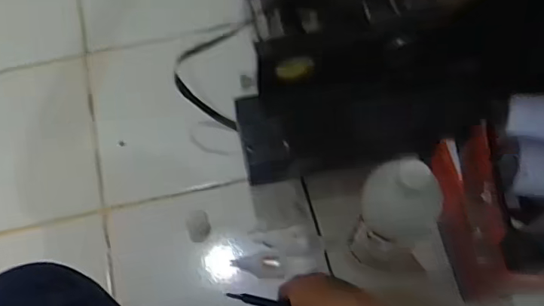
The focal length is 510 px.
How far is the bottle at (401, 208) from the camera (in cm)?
56.1
